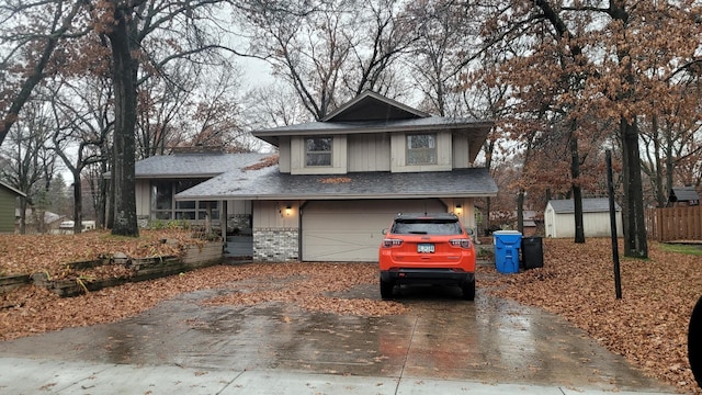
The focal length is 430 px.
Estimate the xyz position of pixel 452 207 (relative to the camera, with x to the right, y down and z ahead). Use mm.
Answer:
(3374, 347, 14219)

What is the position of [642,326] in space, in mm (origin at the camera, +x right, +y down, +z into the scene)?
(4063, 1798, 5965)

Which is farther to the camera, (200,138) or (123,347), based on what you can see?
(200,138)

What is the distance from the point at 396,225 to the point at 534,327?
9.95 feet

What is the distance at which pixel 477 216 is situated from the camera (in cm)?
3531

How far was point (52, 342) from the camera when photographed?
551cm

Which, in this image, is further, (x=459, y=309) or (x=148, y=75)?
(x=148, y=75)

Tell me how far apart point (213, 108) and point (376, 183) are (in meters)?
22.1

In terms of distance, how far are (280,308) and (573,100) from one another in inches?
345

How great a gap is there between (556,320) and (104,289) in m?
8.91

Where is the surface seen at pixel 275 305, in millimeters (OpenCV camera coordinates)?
(-1381, 1986, 7859)

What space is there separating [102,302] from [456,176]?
1137 cm

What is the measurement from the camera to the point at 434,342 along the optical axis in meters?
5.41

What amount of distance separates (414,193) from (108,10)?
10.6 metres

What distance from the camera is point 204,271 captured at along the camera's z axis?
1294 cm

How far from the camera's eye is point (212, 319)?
22.2ft

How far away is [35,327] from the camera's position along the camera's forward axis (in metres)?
6.23

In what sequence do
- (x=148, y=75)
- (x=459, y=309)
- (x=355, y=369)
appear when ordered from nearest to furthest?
(x=355, y=369), (x=459, y=309), (x=148, y=75)

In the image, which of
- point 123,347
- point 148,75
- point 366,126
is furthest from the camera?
point 148,75

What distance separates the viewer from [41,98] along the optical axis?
23500 millimetres

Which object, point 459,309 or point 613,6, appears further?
point 613,6

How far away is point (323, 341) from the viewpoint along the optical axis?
17.8 feet

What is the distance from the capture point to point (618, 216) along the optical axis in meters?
28.8
